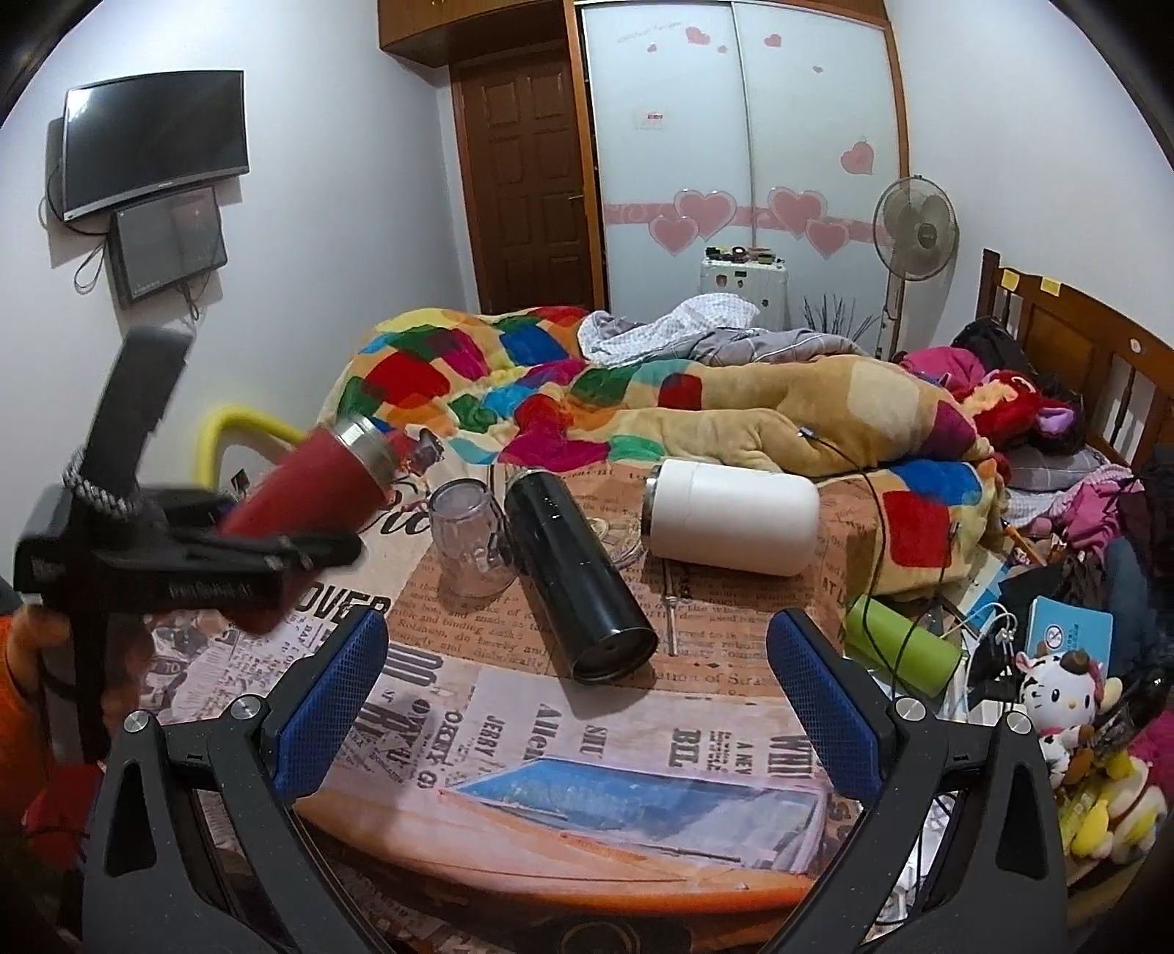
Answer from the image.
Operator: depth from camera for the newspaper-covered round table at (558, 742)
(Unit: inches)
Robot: About 10.6 in.
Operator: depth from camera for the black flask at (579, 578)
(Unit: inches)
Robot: About 12.2 in.
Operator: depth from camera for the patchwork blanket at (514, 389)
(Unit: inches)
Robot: About 36.4 in.
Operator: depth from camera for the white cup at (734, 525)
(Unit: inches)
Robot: About 12.8 in.
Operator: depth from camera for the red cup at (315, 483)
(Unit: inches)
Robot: About 7.6 in.
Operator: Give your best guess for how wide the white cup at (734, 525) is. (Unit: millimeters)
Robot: About 80 mm.
